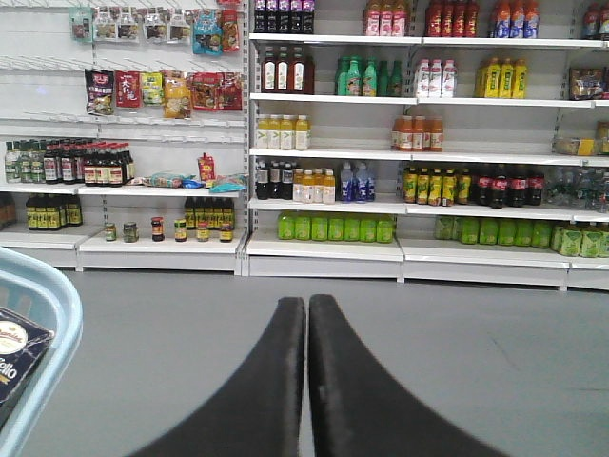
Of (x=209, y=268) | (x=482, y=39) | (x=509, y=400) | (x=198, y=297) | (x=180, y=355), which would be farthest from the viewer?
(x=209, y=268)

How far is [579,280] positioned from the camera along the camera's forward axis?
95.19 inches

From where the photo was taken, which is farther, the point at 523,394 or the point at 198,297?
the point at 198,297

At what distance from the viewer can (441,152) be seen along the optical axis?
260.7cm

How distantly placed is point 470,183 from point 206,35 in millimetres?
1666

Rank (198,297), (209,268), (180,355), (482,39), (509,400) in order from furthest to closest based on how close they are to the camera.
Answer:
(209,268), (198,297), (482,39), (180,355), (509,400)

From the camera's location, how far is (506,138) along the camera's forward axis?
100.67 inches

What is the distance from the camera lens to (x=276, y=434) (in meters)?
0.063

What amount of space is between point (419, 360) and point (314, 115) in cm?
153.4

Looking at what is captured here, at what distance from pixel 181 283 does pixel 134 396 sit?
0.960 meters

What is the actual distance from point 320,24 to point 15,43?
176.5 centimetres

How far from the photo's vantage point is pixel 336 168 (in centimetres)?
273.2

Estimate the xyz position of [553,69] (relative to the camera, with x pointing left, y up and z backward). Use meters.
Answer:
(-1.283, 0.739, -2.433)

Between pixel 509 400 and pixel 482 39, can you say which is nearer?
pixel 509 400

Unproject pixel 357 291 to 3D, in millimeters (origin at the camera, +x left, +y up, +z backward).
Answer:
(-270, -390, -2335)

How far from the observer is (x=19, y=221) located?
2.976 metres

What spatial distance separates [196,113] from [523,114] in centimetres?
182.6

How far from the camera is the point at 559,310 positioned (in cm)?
223.7

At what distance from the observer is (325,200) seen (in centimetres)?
260.8

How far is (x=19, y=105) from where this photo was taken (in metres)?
2.843

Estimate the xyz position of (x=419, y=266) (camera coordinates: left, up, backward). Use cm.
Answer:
(-60.2, -27.4, -244.0)

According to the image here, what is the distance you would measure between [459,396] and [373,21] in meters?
1.832

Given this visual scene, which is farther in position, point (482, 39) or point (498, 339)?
point (482, 39)
